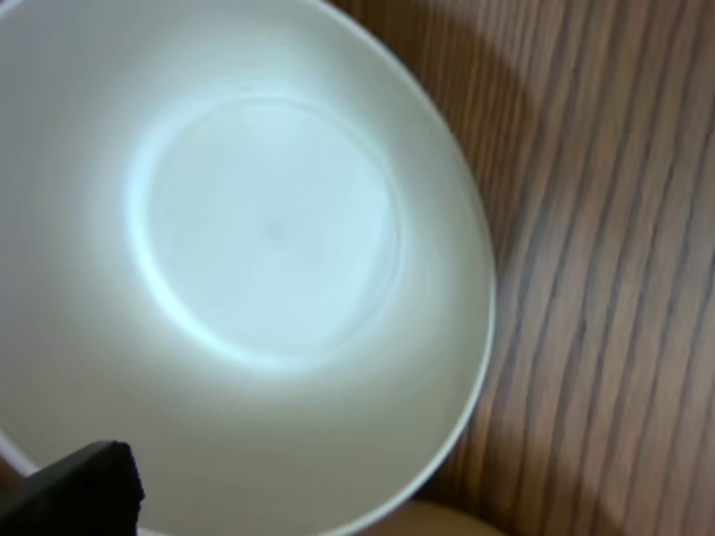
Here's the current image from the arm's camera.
Q: Say whether the arm needs to shift left or right to align with the white bowl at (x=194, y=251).
A: left
Q: Tell me whether the jaws would still fall short of the white bowl once pushed 60 mm along their axis. Reply YES or NO.
A: YES
